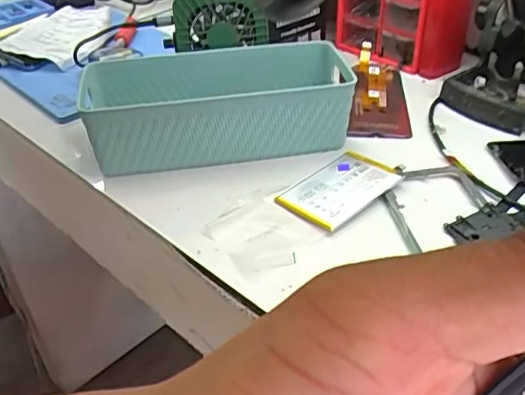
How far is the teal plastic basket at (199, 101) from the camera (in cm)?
51.1
